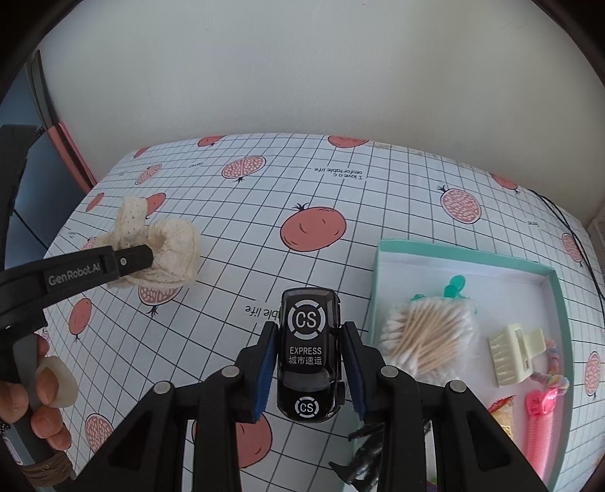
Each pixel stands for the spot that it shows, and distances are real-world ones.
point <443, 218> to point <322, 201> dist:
147 mm
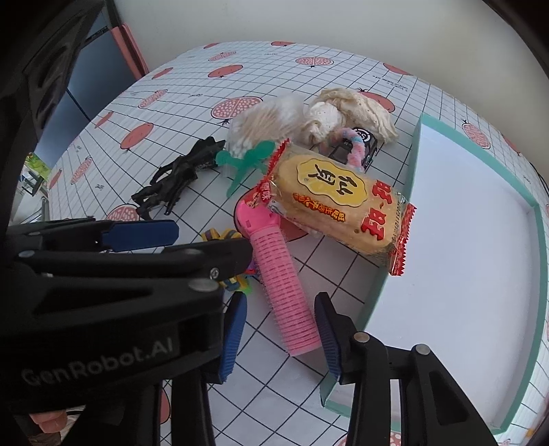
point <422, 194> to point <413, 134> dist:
91 mm
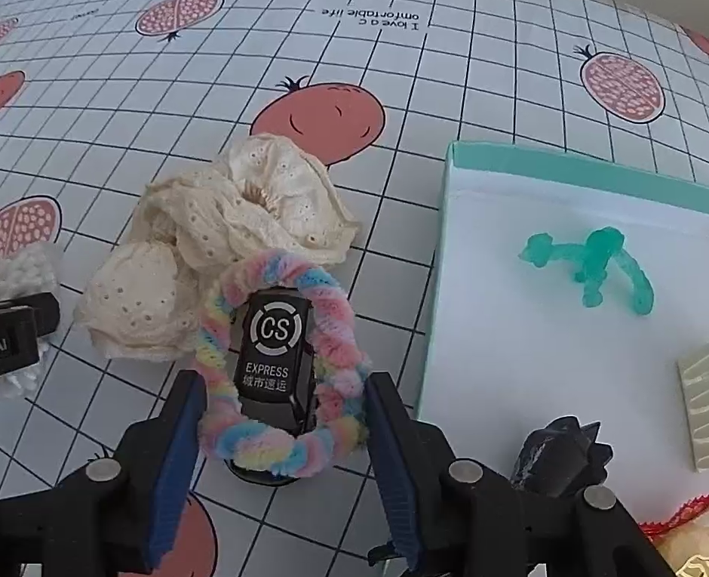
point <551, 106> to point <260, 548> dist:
255 mm
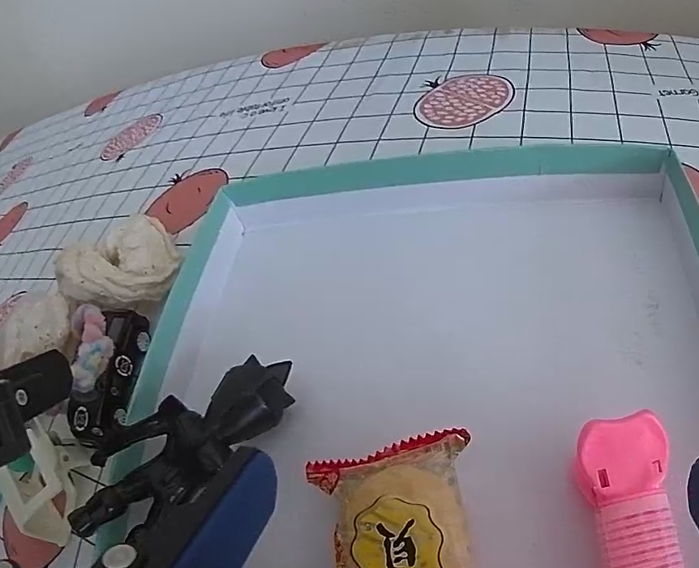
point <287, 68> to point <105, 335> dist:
300 mm
